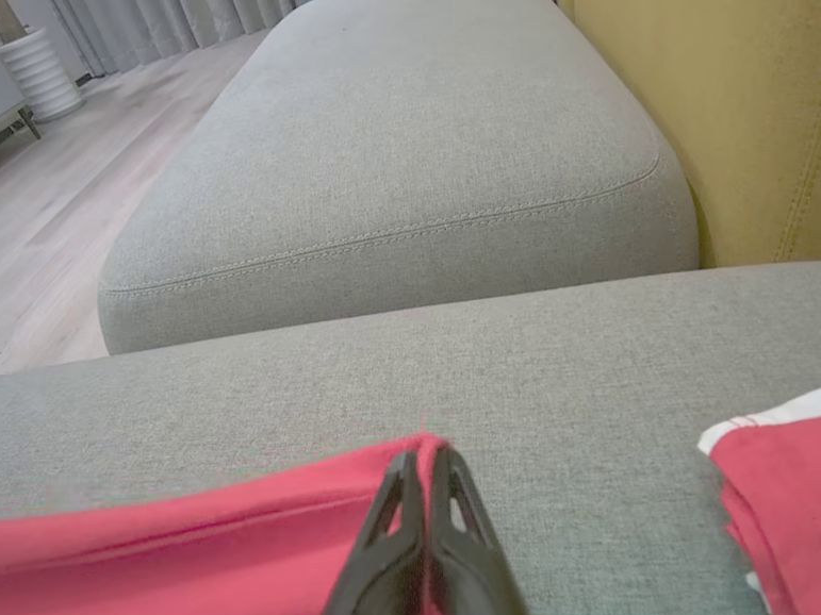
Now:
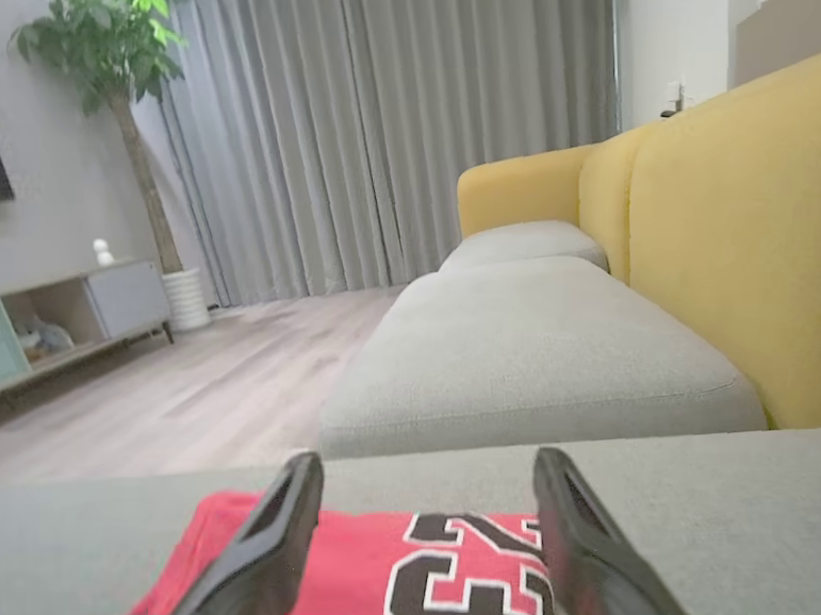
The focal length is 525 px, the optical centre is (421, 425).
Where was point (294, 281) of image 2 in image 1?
[175, 28]
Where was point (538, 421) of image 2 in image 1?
[374, 260]
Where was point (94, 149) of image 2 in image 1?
out of view
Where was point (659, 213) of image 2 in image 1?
out of view
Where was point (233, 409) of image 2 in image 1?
[108, 223]
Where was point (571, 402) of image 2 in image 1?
[417, 226]
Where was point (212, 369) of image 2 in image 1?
[83, 170]
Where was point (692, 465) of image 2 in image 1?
[506, 386]
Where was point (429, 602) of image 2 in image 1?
out of view
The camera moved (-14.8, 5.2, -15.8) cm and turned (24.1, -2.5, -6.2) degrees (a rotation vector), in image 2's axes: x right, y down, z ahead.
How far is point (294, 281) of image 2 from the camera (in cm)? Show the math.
Match in image 1: (175, 28)
Lens distortion: too large to triangulate
Depth by eye ≈ 382.6 cm
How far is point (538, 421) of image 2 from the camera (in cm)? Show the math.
Match in image 1: (374, 260)
Lens distortion: small
Without the rotation = (374, 260) rotated by (-24.1, 2.5, 6.2) degrees = (404, 483)
Disparity in x = 404 - 538 = -134 px
Pixels from centre = 404 - 421 = -17 px
Depth = (focal length · move right - pixels from centre · move ahead) / disparity = (525 · (-14.8) - (-17) · (-15.8)) / (-134) = (-7770 - 268.6) / (-134) = -8038.6 / (-134) = 60.0 cm
